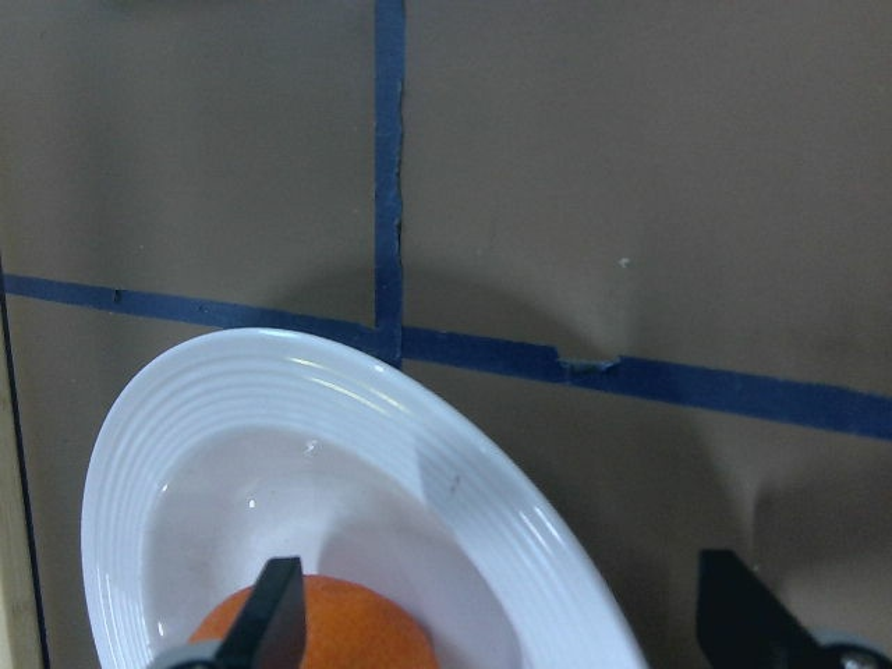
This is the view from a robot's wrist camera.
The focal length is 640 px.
Choose left or right: which side of the hand is the white round plate seen at 255,446 on in the photo?
[A] right
[B] left
B
Are the parallel jaws to the left of the orange seen at 357,630?
[A] Yes
[B] No
B
vertically in the picture, does the orange seen at 357,630 go down or up to reach the white round plate seen at 255,446?
[A] up
[B] down
A
